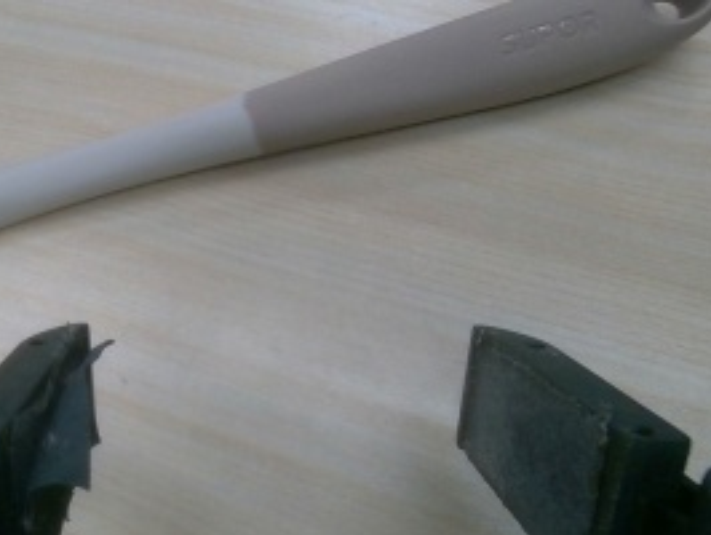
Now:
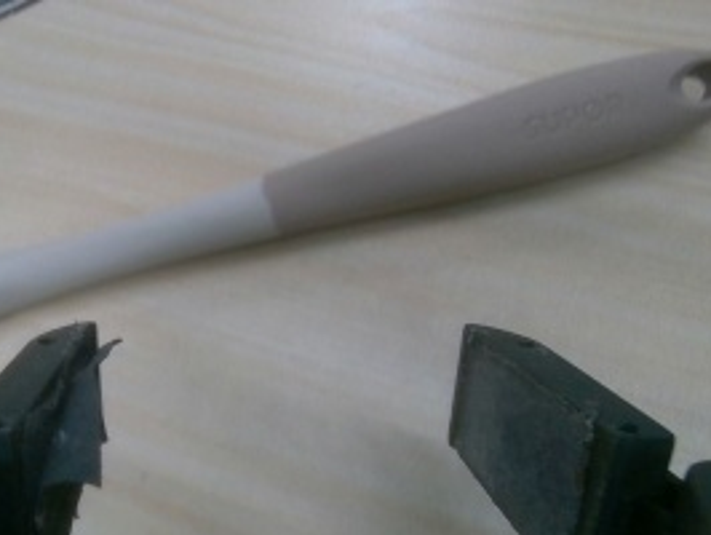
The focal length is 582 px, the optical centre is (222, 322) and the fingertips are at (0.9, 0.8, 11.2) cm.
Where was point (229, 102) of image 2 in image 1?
[207, 30]
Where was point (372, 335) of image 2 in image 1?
[355, 247]
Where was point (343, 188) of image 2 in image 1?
[323, 101]
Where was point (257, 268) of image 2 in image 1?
[241, 187]
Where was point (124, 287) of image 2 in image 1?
[106, 206]
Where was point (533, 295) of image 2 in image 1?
[510, 209]
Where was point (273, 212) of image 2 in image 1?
[255, 129]
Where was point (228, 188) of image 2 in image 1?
[209, 108]
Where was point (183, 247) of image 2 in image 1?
[165, 165]
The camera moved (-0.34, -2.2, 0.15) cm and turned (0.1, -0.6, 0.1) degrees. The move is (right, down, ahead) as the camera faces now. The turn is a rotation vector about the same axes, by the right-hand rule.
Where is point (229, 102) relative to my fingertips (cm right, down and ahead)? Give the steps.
Match in image 1: (207, 30)
Lens distortion: small
With the camera's turn undone = (207, 30) rotated by (-0.1, 0.6, -0.1) degrees = (213, 31)
Disparity in y = 31 - 102 = -71 px
Pixels from centre = 31 - 322 = -291 px
Depth = (focal length · move down - pixels from centre · move ahead) / disparity = (582 · (-2.2) - (-291) · 0.15) / (-71) = (-1280.4 - (-43.65)) / (-71) = -1236.75 / (-71) = 17.4 cm
Right of the camera = (x - centre x) · depth / focal length = (229 - 222) · 17.4 / 582 = 0.2 cm
Down from the camera = (y - centre y) · depth / focal length = (102 - 322) · 17.4 / 582 = -6.6 cm
Offset = (right, down, depth) - fingertips = (0.2, -6.6, 17.4) - (0.9, 0.8, 11.2) = (-0.7, -7.4, 6.2) cm
Between the fingers? no
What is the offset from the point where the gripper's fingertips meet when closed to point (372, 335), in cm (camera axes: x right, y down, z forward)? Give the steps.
Match in image 1: (355, 247)
Lens distortion: small
With the camera's turn undone = (355, 247) rotated by (-0.1, 0.6, -0.1) degrees = (361, 248)
Disparity in y = 248 - 335 = -87 px
Pixels from centre = 248 - 322 = -74 px
Depth = (focal length · move down - pixels from centre · move ahead) / disparity = (582 · (-2.2) - (-74) · 0.15) / (-87) = (-1280.4 - (-11.1)) / (-87) = -1269.3 / (-87) = 14.6 cm
Right of the camera = (x - centre x) · depth / focal length = (372 - 222) · 14.6 / 582 = 3.8 cm
Down from the camera = (y - centre y) · depth / focal length = (335 - 322) · 14.6 / 582 = 0.3 cm
Offset = (right, down, depth) - fingertips = (3.8, 0.3, 14.6) - (0.9, 0.8, 11.2) = (2.9, -0.5, 3.4) cm
Between the fingers? no
